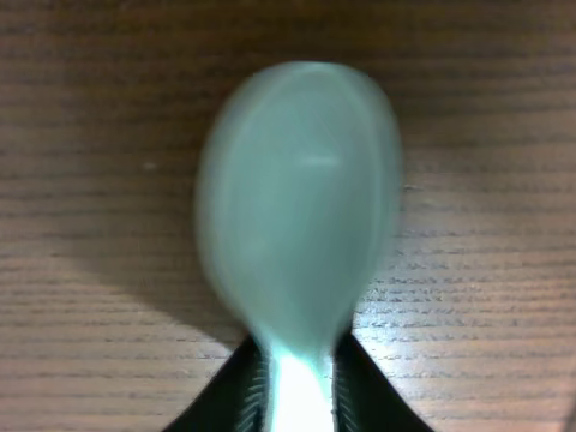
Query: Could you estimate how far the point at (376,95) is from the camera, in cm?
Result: Around 6.6 cm.
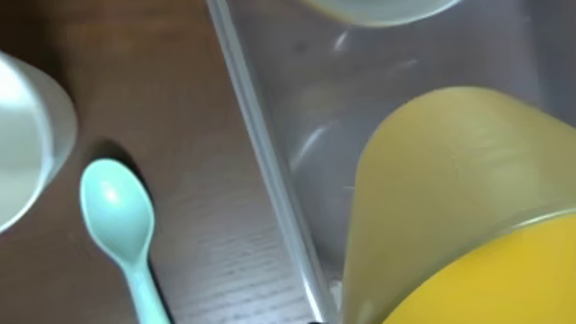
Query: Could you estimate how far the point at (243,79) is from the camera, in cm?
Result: Around 28.7 cm.
